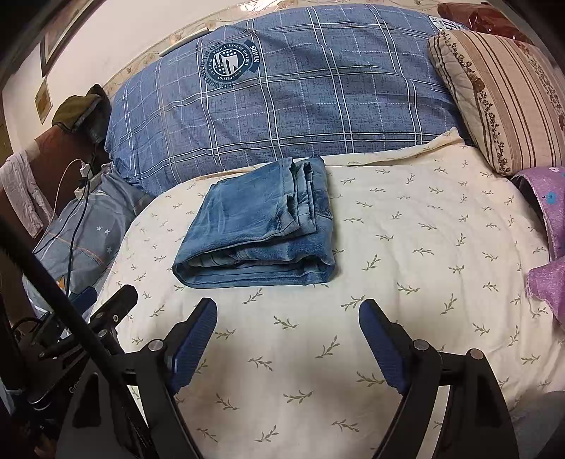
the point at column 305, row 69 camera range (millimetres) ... 365
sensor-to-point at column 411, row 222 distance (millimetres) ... 267
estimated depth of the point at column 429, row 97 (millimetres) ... 308
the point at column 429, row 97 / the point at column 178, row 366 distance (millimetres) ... 551
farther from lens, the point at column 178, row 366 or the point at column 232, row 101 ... point at column 232, row 101
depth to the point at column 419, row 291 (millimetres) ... 196
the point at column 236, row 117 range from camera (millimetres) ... 438
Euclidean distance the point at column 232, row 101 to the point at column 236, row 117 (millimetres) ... 43
